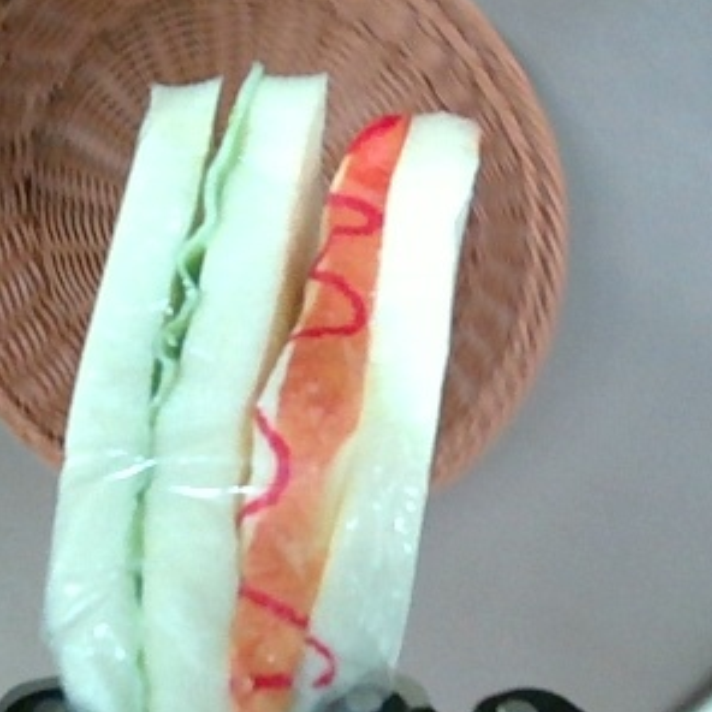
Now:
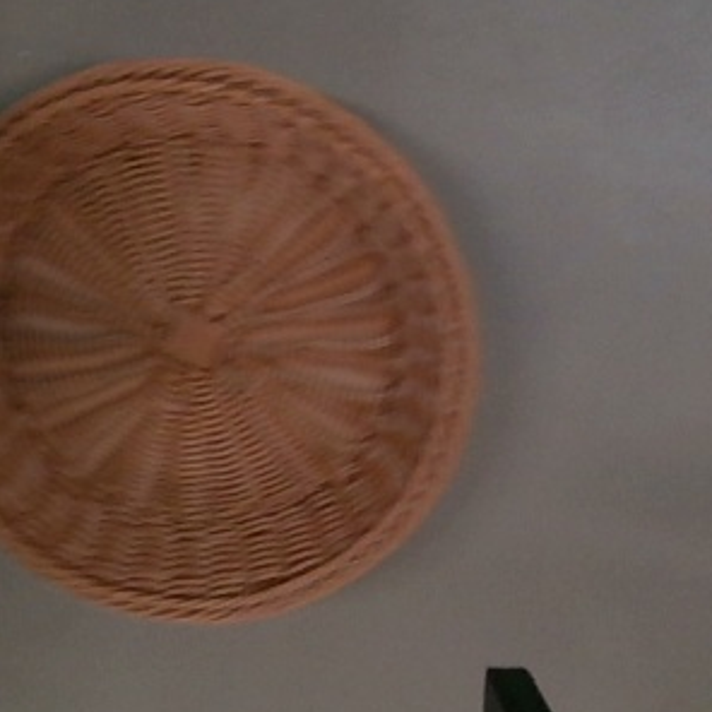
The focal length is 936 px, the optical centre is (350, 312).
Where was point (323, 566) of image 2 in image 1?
hidden
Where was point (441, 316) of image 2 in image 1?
[515, 313]
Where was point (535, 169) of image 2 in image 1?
[672, 193]
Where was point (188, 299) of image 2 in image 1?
hidden
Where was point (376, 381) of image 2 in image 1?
hidden
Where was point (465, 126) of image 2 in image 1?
[621, 117]
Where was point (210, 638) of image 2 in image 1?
hidden
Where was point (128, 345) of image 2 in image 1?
hidden
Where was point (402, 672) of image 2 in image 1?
hidden
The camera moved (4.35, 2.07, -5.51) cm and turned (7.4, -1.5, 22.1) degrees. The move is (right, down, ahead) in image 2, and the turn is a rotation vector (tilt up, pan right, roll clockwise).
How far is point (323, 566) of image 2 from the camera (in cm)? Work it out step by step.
Match in image 1: hidden, so can't triangulate
Estimated depth ≈ 49.8 cm
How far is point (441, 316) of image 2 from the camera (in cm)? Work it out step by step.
Match in image 1: (515, 313)
Lens distortion: small
Without the rotation = (515, 313) rotated by (-7.4, 1.5, -22.1) degrees = (552, 364)
Disparity in x = 552 − 441 = 111 px
Pixels from centre = 552 − 350 = 202 px
Depth = (focal length × move right − pixels from centre × move ahead) / disparity = (936 × 4.35 − 202 × (-5.51)) / 111 = (4071.6 − (-1113.02)) / 111 = 5184.62 / 111 = 46.7 cm
